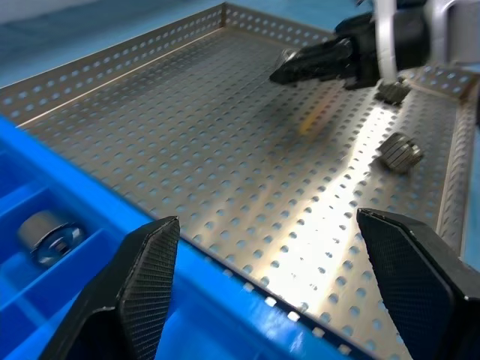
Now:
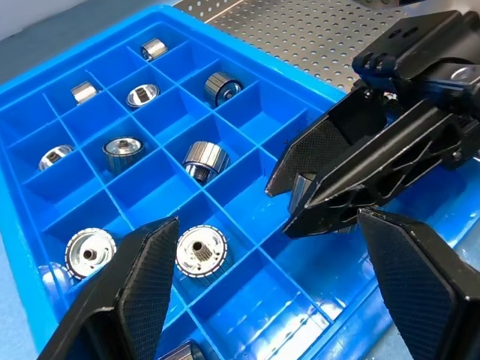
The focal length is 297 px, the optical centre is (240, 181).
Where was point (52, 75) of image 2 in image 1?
out of view
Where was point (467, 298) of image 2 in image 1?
on the gripper
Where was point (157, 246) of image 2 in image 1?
on the gripper
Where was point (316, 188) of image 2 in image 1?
moved
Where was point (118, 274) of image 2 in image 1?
on the gripper
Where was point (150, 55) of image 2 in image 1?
out of view
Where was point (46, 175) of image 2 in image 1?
out of view
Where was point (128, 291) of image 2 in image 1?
on the gripper
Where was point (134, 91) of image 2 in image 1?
out of view
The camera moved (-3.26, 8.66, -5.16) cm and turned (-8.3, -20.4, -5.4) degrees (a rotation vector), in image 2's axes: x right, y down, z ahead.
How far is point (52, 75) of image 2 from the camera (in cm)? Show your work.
Match in image 1: out of view, so can't triangulate
Depth ≈ 27.8 cm
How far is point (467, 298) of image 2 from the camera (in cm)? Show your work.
Match in image 1: it moves with the camera, so can't triangulate
Depth ≈ 6.0 cm
